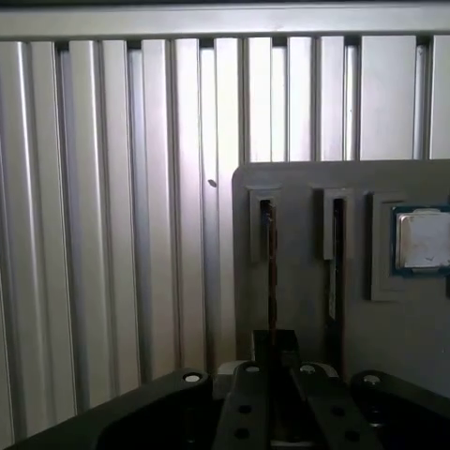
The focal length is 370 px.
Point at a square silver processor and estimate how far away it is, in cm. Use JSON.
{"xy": [426, 232], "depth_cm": 19.1}
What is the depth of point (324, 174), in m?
0.200
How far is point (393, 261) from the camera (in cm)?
19.6
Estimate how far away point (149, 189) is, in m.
0.209
